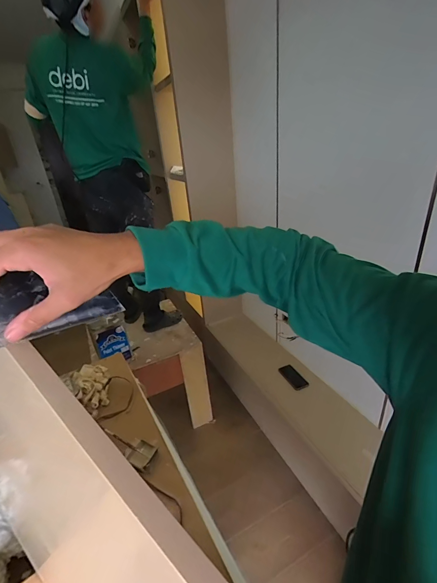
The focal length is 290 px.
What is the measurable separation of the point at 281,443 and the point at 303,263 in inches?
51.17

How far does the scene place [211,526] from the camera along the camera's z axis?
71.8 cm

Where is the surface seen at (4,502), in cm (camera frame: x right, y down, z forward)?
(-45.6, 45.0, 62.5)

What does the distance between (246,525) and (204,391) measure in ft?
2.13

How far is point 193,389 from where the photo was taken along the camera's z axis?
169.5 centimetres

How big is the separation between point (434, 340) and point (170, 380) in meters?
1.52

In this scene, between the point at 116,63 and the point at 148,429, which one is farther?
the point at 116,63

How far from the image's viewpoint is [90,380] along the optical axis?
1.01m

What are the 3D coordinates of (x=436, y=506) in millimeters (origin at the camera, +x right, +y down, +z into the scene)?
(173, 171, 232)

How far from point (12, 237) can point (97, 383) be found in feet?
2.86

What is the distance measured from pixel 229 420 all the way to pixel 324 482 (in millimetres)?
685

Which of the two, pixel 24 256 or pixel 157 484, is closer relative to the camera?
pixel 24 256

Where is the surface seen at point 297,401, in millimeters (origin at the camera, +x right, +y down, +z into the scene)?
(382, 532, 1418)

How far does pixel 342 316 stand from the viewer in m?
0.33

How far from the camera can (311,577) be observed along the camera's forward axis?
1.09 metres

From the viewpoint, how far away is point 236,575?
630 mm

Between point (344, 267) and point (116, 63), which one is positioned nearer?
point (344, 267)

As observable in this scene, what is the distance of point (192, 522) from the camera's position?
72.3 centimetres

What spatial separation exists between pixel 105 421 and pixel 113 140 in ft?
3.78

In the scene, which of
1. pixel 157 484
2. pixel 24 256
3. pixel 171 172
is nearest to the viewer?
pixel 24 256

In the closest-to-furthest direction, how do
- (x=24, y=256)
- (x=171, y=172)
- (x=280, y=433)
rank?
(x=24, y=256) < (x=280, y=433) < (x=171, y=172)

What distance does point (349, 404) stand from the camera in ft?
4.45

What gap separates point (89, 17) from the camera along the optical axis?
1.05 meters
